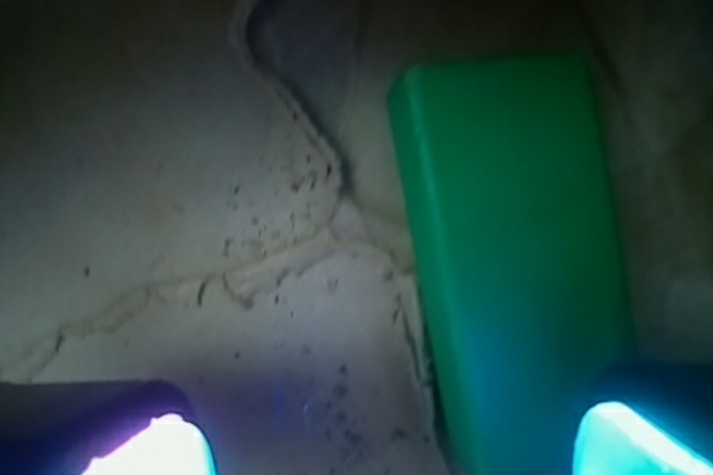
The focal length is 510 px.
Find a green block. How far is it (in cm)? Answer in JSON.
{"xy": [500, 151], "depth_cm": 7.5}
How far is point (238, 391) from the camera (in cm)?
9.3
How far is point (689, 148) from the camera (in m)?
0.097
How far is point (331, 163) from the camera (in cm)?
9.4
